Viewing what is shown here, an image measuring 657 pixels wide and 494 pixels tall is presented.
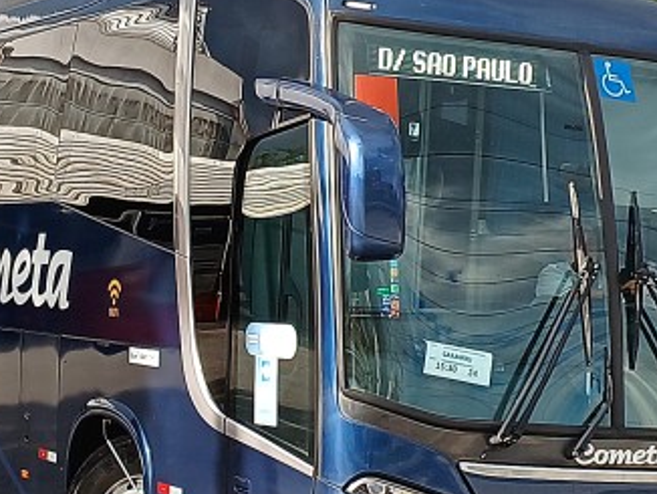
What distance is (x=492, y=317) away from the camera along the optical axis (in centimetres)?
793

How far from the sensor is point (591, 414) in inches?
316

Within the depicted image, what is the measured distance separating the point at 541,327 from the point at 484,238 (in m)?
0.43

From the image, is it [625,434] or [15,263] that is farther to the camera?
[15,263]

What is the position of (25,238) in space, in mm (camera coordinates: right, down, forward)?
(-1744, -46, 11133)

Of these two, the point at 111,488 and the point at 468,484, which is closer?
the point at 468,484

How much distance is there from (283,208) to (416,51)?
891mm

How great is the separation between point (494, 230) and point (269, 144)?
3.83ft

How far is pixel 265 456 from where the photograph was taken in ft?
27.4

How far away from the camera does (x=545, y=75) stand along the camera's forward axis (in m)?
8.47

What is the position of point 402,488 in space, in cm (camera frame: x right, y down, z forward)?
(30, 97, 777)

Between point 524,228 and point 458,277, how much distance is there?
1.28ft

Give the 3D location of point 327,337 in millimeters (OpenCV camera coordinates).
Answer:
(-4, 372, 7931)

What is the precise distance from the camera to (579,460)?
313 inches

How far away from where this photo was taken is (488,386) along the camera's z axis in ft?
25.9

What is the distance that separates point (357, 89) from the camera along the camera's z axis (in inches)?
323

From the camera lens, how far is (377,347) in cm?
787

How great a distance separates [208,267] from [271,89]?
1.07m

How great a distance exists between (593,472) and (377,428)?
36.9 inches

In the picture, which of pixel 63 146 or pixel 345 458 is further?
pixel 63 146

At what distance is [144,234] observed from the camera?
379 inches
